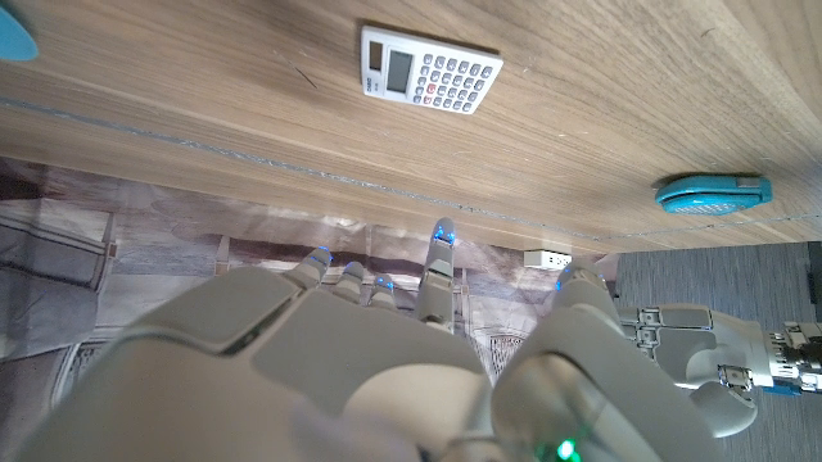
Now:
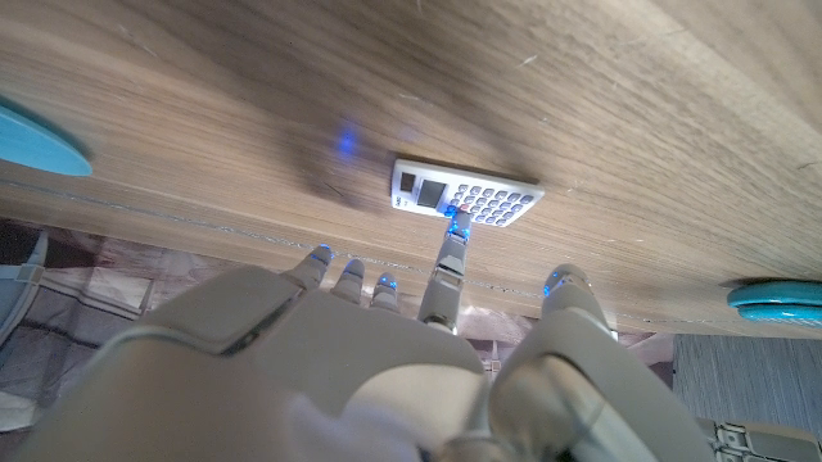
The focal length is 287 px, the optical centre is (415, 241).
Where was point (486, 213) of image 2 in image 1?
[452, 95]
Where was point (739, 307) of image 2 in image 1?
[662, 202]
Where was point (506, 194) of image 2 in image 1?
[468, 65]
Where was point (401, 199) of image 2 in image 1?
[371, 81]
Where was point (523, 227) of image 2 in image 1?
[486, 122]
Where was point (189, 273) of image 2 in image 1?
[152, 206]
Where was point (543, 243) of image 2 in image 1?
[505, 142]
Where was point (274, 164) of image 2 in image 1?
[244, 44]
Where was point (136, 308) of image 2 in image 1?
[99, 242]
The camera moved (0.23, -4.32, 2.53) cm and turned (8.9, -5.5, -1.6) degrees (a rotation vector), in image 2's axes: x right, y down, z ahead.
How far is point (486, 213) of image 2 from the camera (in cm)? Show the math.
In image 1: (452, 95)
Lens distortion: small, but non-square pixels can throw off triangulation
Estimated depth ≈ 18.2 cm
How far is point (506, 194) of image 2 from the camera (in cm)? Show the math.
In image 1: (468, 65)
Lens distortion: small, but non-square pixels can throw off triangulation
Estimated depth ≈ 16.1 cm
